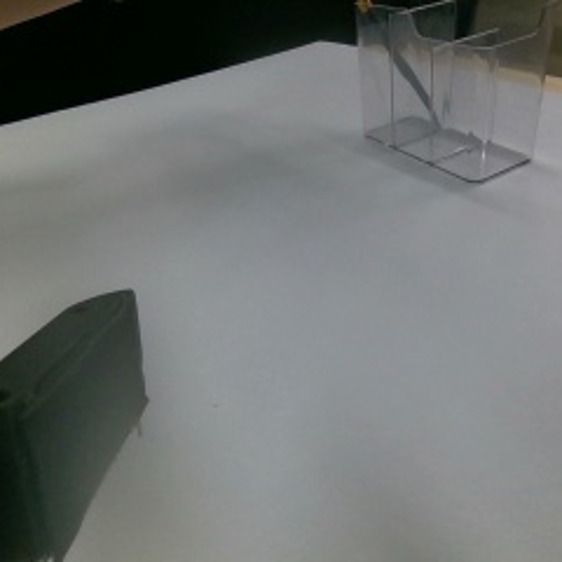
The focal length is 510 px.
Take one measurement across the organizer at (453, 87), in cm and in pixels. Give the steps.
Real size ≈ 13.0 cm
Edges: (362, 88), (542, 93)
Apparent size = √((542 - 362)² + (93 - 88)²) = 180 px
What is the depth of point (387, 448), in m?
0.183
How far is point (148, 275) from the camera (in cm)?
29.0
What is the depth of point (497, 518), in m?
0.158
